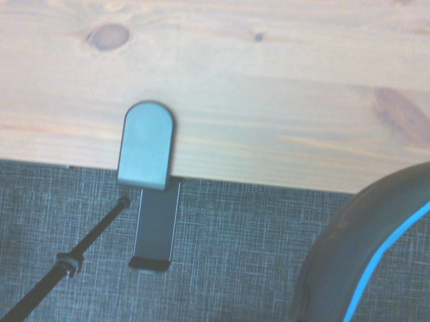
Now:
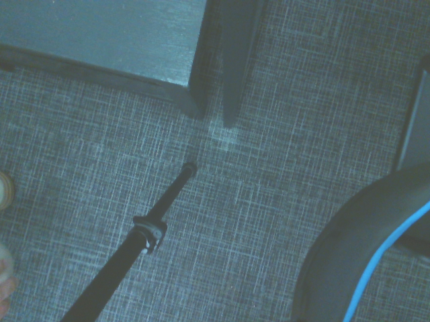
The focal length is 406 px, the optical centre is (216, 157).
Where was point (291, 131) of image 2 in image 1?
hidden
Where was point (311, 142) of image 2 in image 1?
hidden
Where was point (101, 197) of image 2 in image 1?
[55, 235]
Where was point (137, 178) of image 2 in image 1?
[82, 215]
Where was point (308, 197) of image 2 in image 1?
[220, 210]
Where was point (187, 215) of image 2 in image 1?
[127, 239]
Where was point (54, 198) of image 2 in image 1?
[17, 242]
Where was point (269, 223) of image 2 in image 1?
[193, 234]
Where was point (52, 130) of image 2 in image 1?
[7, 187]
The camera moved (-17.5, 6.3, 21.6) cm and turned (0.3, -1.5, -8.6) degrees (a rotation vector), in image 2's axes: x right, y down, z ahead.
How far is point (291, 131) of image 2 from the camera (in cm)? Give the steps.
In image 1: hidden, so can't triangulate
Estimated depth ≈ 86.4 cm
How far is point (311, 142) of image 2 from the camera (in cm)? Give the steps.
In image 1: hidden, so can't triangulate
Estimated depth ≈ 86.2 cm
